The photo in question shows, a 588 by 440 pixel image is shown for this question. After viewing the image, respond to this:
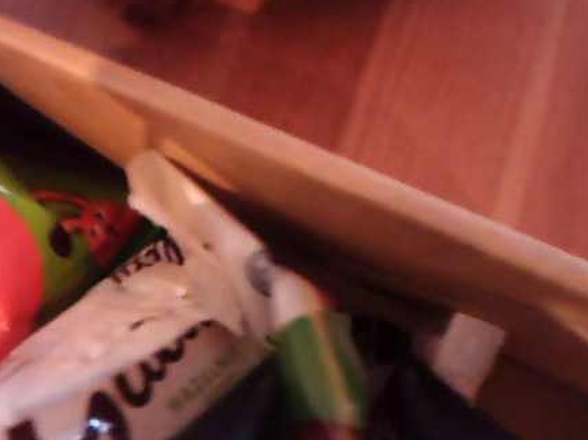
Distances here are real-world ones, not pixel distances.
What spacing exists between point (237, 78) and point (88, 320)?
0.312ft

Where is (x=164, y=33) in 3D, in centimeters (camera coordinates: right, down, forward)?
(-4.0, -5.8, 19.6)

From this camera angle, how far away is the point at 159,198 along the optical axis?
0.415ft

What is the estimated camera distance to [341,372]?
0.108 m

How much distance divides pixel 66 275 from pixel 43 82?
4.0 cm

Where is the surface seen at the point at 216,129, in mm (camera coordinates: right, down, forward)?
(-13, -15, 106)

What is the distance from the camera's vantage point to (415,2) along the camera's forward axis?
0.619ft

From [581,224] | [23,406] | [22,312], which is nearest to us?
[23,406]

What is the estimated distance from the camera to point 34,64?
0.122 m

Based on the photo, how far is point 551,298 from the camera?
0.319ft

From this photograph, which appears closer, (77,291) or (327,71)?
(77,291)

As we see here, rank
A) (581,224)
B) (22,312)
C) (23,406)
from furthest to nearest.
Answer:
(581,224) → (22,312) → (23,406)

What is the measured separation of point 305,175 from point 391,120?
0.264 feet

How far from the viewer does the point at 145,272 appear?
0.424 ft

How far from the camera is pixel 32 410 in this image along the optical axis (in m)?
0.102

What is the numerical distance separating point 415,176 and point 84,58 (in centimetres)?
9.3

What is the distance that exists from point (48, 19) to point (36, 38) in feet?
0.312

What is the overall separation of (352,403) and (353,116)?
9.6 cm

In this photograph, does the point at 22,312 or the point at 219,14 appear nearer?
the point at 22,312

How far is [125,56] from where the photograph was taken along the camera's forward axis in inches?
7.69

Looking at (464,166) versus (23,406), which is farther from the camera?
(464,166)

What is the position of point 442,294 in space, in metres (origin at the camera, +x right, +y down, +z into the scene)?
(0.031, 0.016, 0.129)

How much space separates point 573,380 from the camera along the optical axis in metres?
0.141
